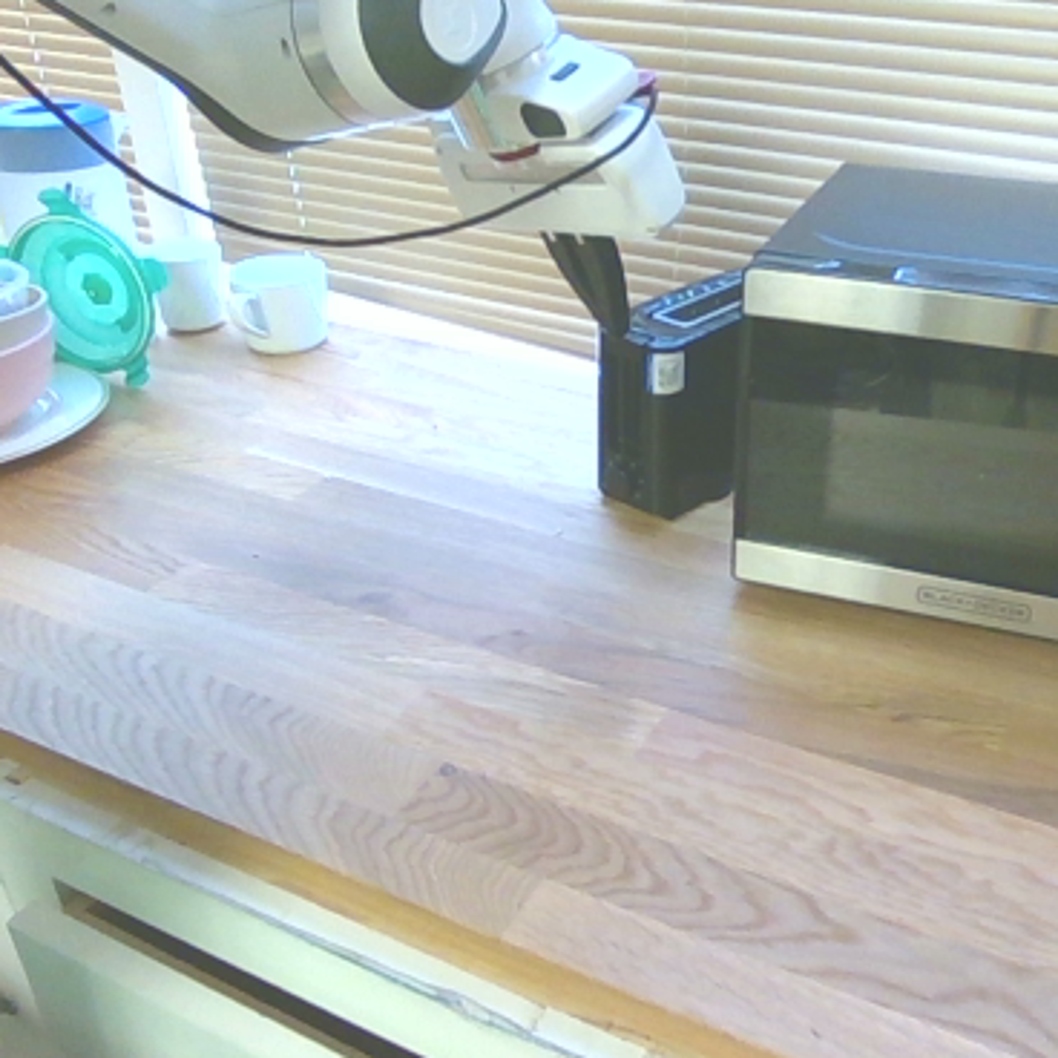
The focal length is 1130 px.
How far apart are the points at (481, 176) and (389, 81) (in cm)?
20.0
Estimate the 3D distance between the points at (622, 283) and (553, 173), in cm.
10.2
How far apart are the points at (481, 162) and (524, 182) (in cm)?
4.1
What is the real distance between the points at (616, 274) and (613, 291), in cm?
1.2
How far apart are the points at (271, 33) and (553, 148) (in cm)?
17.1
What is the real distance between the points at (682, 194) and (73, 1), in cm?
34.0
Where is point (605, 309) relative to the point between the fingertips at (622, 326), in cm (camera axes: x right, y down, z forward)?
-1.1, -0.9, -2.3
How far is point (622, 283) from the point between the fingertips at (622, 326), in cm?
4.2
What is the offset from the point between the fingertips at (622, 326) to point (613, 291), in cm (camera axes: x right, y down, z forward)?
-0.4, -1.8, -3.8
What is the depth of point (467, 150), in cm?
76.9
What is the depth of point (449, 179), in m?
0.806
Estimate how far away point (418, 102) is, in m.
0.596
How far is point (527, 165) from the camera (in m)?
0.744
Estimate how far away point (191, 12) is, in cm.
59.9
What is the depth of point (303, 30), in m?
0.581
